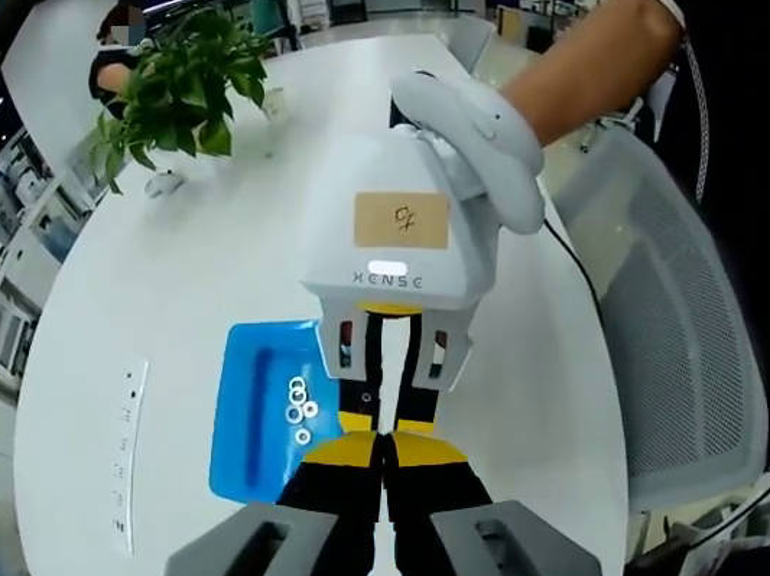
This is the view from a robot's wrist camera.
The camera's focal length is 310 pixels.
**Want the leafy green plant farther from the image centre? Push it from which side, right or left?
A) right B) left**
A

**If this photo were cropped to just its left half, would most of the leafy green plant survive the crop?
A) yes B) no**
A

